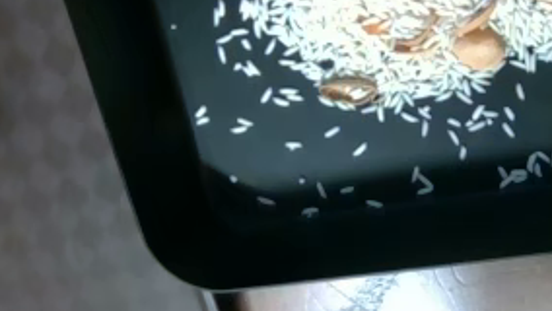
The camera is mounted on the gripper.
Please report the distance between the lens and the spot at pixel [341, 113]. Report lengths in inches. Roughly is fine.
9 in
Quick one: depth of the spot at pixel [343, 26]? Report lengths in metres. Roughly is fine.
0.23 m
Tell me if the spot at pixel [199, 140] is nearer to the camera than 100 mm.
no
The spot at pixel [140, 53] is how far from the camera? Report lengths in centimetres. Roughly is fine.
24 cm
